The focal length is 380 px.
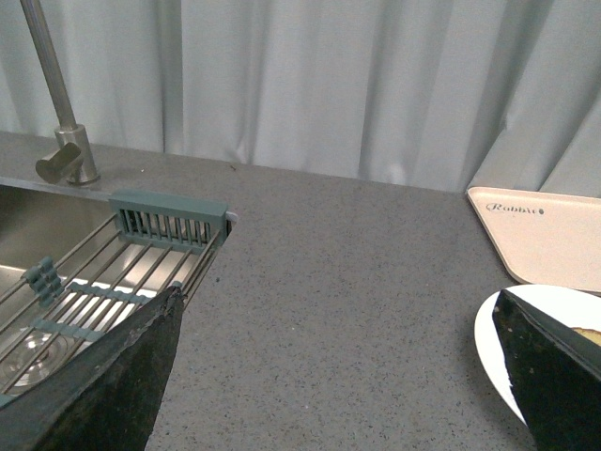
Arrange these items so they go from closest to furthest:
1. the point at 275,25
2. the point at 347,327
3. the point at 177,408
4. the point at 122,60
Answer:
the point at 177,408, the point at 347,327, the point at 275,25, the point at 122,60

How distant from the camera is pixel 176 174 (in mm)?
685

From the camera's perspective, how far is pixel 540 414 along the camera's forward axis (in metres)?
0.08

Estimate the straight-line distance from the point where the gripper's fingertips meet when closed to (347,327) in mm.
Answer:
315

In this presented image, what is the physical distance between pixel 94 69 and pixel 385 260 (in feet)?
1.98

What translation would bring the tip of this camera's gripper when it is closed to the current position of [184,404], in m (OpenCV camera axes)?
(-0.109, 0.130, 0.216)

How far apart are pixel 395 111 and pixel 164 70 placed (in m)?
0.41

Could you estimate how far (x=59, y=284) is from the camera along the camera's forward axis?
0.51 meters

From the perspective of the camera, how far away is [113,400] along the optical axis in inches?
2.72

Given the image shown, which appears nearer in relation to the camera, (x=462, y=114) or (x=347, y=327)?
(x=347, y=327)

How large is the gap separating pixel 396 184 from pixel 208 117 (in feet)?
1.20

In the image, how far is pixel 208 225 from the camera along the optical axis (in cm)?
54.8

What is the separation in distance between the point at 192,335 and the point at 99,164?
47.1 centimetres

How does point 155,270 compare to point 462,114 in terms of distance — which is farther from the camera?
point 462,114

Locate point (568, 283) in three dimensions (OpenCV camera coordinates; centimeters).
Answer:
(35.4, 6.9, 48.9)

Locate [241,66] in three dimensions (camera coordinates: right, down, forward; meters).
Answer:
(-0.098, -0.276, 0.627)

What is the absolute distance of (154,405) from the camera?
0.09 metres

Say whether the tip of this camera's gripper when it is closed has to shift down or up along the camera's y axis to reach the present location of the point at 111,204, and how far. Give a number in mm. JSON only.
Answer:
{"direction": "up", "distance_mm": 59}

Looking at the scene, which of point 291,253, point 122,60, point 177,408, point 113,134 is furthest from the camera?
point 113,134

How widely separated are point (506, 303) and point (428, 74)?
0.57 m

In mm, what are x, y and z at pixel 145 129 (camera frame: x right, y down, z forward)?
(-297, -195, 715)

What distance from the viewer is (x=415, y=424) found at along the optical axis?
12.47 inches

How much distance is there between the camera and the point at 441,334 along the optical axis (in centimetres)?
40.4

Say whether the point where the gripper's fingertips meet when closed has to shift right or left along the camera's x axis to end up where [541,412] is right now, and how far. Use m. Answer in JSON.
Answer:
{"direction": "right", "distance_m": 0.042}

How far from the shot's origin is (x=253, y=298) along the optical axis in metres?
0.43

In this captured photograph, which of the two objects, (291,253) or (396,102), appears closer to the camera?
(291,253)

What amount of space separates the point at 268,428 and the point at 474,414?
18.1cm
